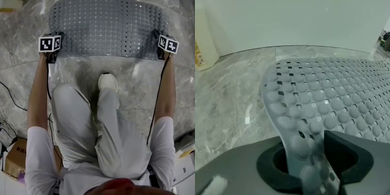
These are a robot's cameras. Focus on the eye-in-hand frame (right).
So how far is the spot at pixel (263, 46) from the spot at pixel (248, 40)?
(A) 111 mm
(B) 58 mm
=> B
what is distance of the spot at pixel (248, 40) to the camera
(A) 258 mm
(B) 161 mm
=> A
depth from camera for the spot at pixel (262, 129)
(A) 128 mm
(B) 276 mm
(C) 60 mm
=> A
